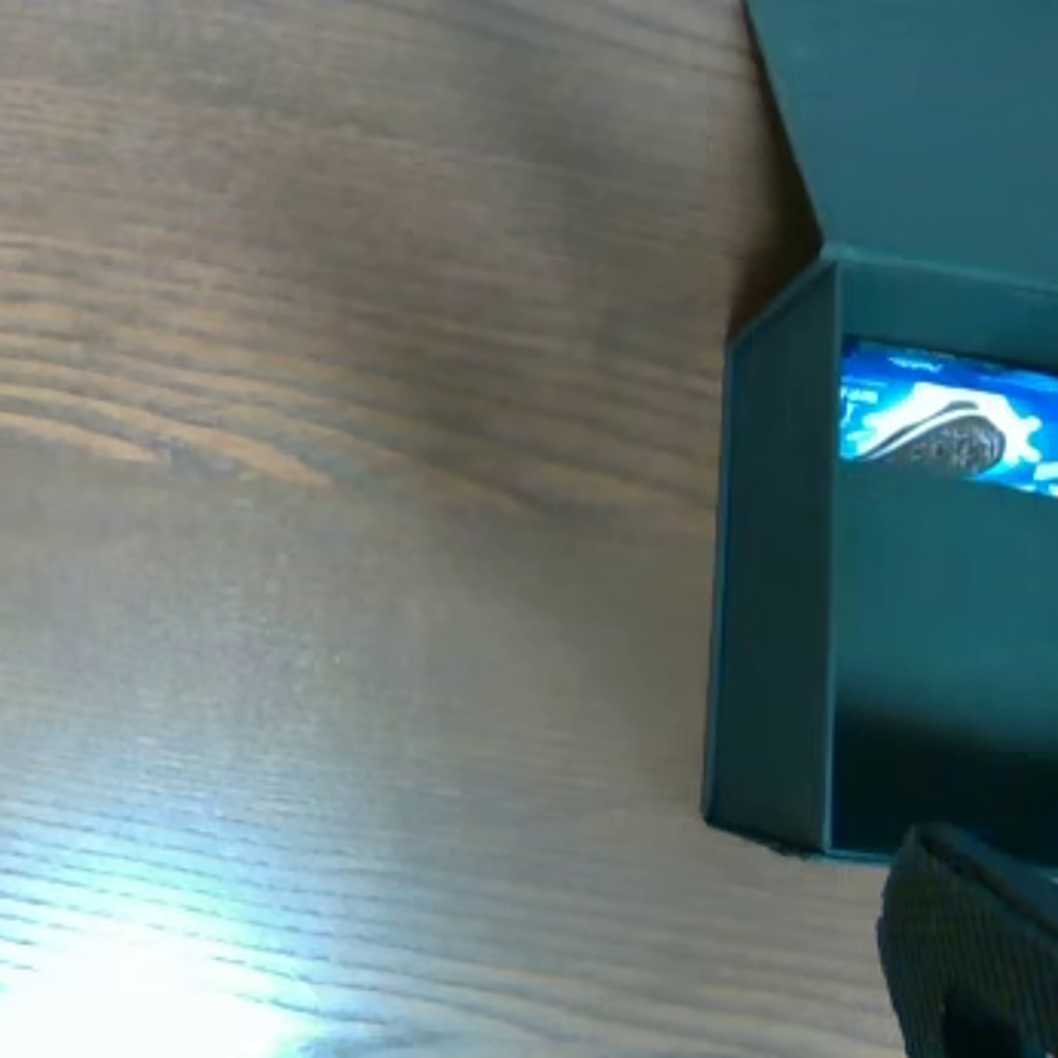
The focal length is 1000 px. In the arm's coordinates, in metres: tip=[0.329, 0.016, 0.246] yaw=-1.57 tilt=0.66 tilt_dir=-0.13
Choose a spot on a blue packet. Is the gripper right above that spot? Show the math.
Blue packet: at (952, 414)
Going straight down, the gripper lands at: (337, 762)
Offset right in the picture ≈ 0.202 m
Offset up in the picture ≈ 0.118 m
Picture right, in the arm's axes = (cos(yaw), sin(yaw)) = (cos(-1.57), sin(-1.57)) = (0.001, -1.000)
Picture up, in the arm's axes = (-sin(yaw), cos(yaw)) = (1.000, 0.001)
Move = offset right * picture right + offset up * picture up = 0.202 * (0.001, -1.000) + 0.118 * (1.000, 0.001) = (0.118, -0.202) m
Target = tip + move = (0.329, 0.016) + (0.118, -0.202) = (0.447, -0.186) m
Length of the move = sqrt(0.118^2 + (-0.202)^2) = 0.234 m
Lined up (within 0.02 m)? 0.234 >= 0.02, so no
